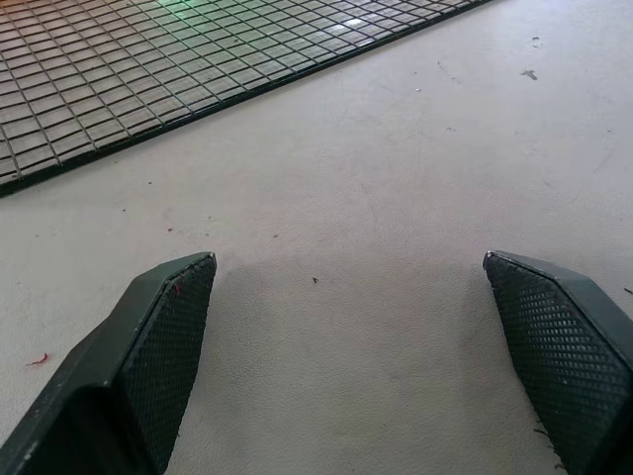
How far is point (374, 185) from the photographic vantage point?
0.446 ft

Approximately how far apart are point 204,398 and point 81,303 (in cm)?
4.6

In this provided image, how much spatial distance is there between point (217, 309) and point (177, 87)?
0.406 ft

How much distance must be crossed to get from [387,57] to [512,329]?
16.8 cm

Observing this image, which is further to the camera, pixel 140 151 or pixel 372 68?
pixel 372 68

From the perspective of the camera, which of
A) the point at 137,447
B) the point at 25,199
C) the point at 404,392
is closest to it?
the point at 137,447

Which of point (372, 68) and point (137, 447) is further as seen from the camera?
point (372, 68)

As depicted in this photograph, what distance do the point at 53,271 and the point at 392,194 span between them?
109mm

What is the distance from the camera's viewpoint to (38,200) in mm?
138

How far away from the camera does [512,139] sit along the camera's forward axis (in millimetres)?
152

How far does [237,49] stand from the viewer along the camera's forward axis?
20.7 cm

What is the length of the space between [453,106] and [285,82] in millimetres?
78

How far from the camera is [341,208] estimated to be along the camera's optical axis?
129mm

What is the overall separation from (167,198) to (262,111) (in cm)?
6.2

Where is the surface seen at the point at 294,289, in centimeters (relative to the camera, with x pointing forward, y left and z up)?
(10.9, 0.6, -1.5)

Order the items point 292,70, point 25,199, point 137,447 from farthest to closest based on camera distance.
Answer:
point 292,70
point 25,199
point 137,447

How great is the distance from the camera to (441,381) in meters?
0.09

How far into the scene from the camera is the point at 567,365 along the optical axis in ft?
0.23

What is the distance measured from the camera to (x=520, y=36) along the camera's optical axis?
0.22 meters

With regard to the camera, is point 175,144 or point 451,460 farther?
point 175,144

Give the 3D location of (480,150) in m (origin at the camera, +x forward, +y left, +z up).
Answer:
(0.148, -0.063, 0.033)

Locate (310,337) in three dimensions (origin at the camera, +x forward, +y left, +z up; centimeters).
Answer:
(9.8, 0.1, -2.6)

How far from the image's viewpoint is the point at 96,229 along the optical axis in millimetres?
127
